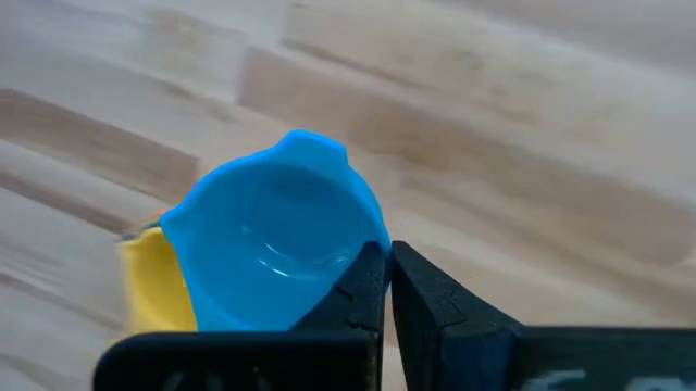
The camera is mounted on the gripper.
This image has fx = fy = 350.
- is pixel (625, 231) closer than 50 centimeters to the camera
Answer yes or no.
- yes
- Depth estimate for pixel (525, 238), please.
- 21.9 centimeters
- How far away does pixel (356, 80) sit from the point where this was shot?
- 21.2 centimeters
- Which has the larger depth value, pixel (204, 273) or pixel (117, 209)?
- pixel (117, 209)
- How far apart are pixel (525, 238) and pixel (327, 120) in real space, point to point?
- 14.4 centimeters
